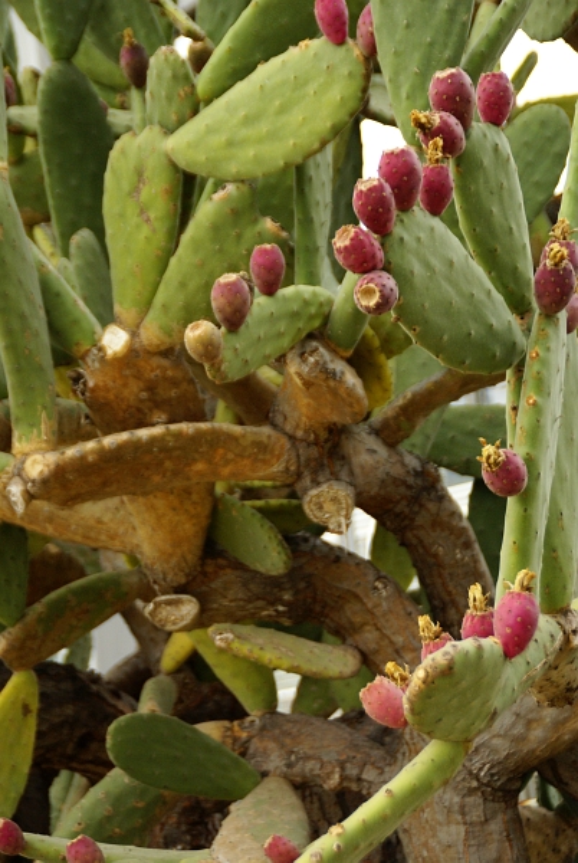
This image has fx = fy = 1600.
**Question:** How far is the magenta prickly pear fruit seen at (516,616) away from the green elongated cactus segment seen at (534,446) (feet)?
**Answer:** 0.7

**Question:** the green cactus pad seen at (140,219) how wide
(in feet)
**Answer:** 0.3

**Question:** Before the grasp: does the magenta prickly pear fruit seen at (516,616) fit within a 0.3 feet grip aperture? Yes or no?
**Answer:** yes

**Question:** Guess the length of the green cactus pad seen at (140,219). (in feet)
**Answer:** 0.8

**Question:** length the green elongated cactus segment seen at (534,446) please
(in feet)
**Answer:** 0.9

